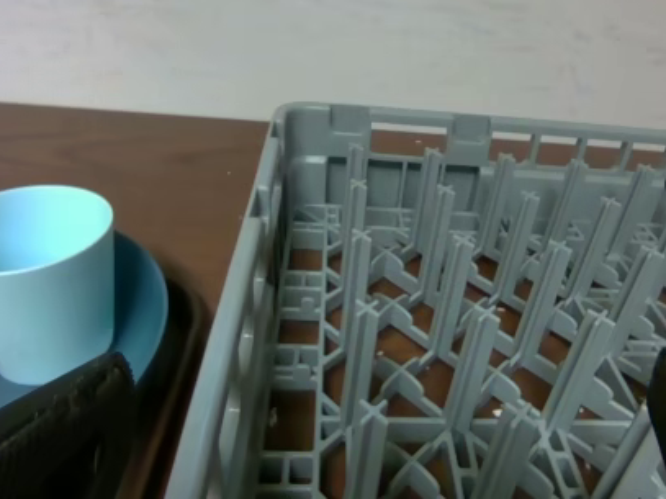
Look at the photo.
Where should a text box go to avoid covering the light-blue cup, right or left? right
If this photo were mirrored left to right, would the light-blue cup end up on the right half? yes
